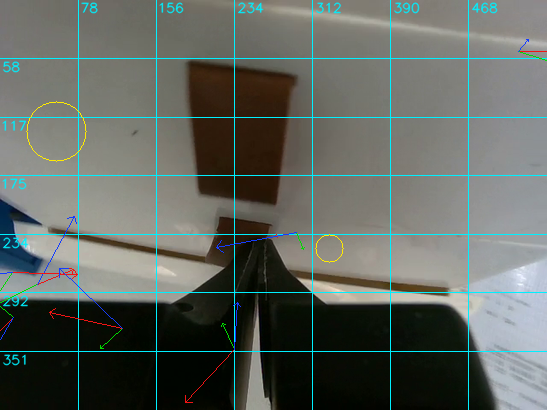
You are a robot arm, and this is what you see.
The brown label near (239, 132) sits 78 mm from the camera.
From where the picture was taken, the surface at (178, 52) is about 62 mm away.
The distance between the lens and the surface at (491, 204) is 95 mm.
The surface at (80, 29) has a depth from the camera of 61 mm.
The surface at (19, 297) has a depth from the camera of 246 mm.
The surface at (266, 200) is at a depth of 106 mm.
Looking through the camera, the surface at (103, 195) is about 128 mm away.
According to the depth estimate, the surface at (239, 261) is 113 mm from the camera.
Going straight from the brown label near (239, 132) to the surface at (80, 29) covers 36 mm.
